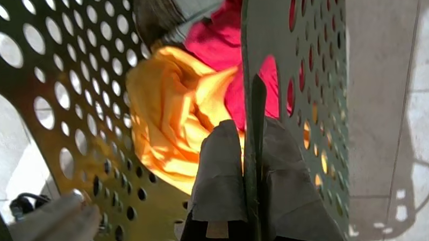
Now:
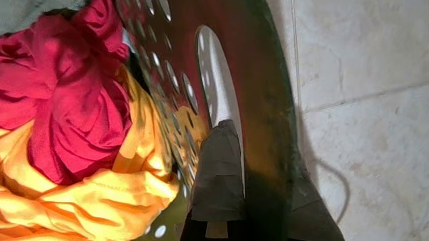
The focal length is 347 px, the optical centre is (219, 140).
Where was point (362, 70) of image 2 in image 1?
out of view
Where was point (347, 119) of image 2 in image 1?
out of view
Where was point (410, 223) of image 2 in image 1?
out of view
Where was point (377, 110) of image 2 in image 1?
out of view
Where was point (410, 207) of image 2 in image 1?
out of view
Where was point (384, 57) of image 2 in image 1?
out of view
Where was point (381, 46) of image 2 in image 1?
out of view
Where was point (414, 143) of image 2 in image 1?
out of view
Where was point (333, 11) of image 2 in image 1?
out of view
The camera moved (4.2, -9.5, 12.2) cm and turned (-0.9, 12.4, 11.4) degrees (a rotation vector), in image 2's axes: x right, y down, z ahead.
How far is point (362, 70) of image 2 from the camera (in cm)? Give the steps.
Same point in image 1: out of view, so can't triangulate
Depth ≈ 46.7 cm
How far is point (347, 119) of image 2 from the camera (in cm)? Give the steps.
Same point in image 1: out of view, so can't triangulate
Depth ≈ 49.4 cm
